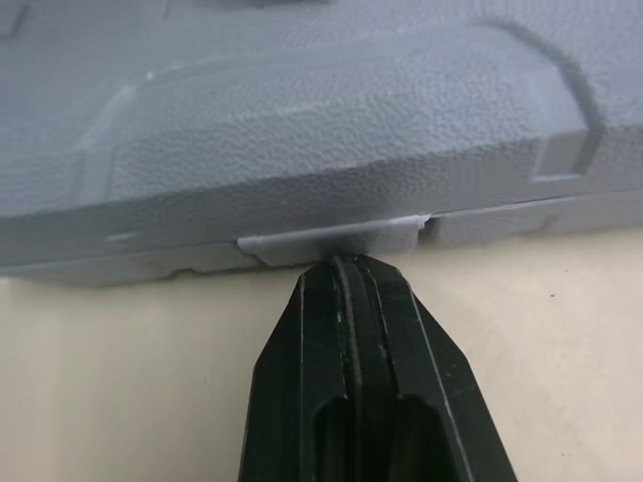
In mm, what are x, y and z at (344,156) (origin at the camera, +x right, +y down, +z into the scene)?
(4, -13, 60)

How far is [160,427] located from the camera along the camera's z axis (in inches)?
3.70

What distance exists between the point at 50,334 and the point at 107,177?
71mm

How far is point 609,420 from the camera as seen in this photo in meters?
0.081

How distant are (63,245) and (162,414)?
0.153 ft

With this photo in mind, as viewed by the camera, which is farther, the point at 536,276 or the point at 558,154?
the point at 536,276

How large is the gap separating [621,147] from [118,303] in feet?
0.392

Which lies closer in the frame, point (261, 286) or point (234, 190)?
point (234, 190)

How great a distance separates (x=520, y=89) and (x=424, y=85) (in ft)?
0.049

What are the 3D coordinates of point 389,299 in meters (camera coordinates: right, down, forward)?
(0.012, 0.010, 0.068)

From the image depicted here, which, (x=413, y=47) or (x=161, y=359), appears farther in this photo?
(x=161, y=359)

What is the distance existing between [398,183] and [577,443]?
0.220 feet

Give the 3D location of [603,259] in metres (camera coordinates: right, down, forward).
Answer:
(0.067, 0.004, 0.093)

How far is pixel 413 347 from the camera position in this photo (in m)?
0.060

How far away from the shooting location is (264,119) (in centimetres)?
6.4

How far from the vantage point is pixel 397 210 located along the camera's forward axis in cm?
7.5

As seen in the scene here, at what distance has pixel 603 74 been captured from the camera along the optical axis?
0.199ft

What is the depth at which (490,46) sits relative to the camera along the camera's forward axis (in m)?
0.065

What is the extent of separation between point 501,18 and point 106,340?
11.8 centimetres

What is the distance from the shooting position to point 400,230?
82mm

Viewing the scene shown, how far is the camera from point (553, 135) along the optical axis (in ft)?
0.190
